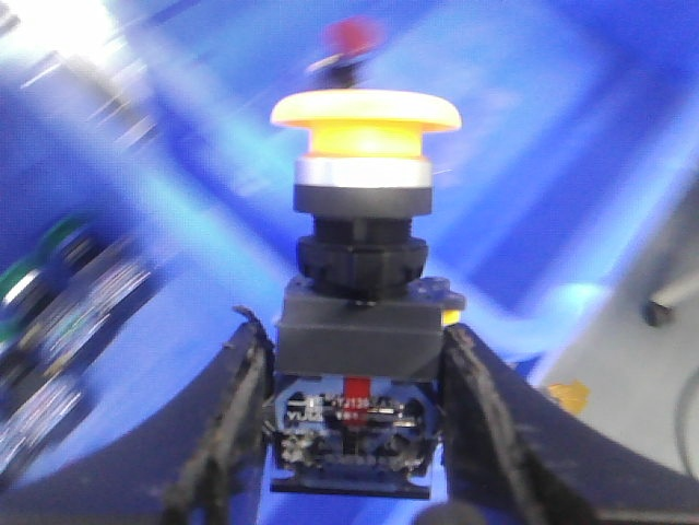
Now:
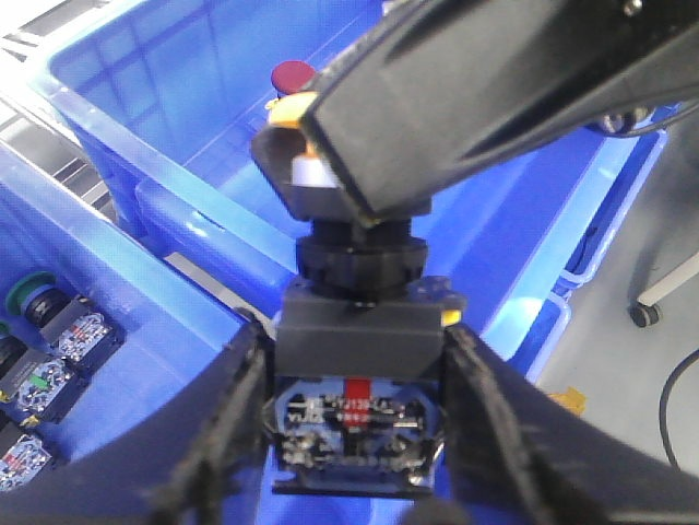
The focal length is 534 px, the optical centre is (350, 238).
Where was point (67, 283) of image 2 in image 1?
[101, 231]
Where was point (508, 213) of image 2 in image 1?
[545, 199]
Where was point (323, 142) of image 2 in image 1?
moved
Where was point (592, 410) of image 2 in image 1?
[596, 404]
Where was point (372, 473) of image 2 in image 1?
moved
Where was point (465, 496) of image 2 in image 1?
on the gripper
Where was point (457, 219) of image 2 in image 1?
[493, 200]
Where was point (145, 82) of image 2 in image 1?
[193, 33]
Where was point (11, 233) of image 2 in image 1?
[50, 176]
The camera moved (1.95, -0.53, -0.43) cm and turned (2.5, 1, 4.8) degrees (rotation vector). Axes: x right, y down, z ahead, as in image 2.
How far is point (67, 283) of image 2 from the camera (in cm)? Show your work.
Same point in image 1: (101, 231)
Lens distortion: small
Without the rotation = (101, 231) rotated by (-2.5, -1, -4.8) degrees = (91, 276)
Parallax in x = 91 - 67 = 24 px
Pixels from centre = 91 - 350 = -259 px
Depth = (focal length * move right - pixels from centre * move ahead) / parallax = (534 * 1.95 - (-259) * (-0.43)) / 24 = (1041.3 - 111.37) / 24 = 929.93 / 24 = 38.7 cm
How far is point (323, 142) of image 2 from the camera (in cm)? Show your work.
Same point in image 1: it moved, so can't triangulate
Depth ≈ 8.1 cm
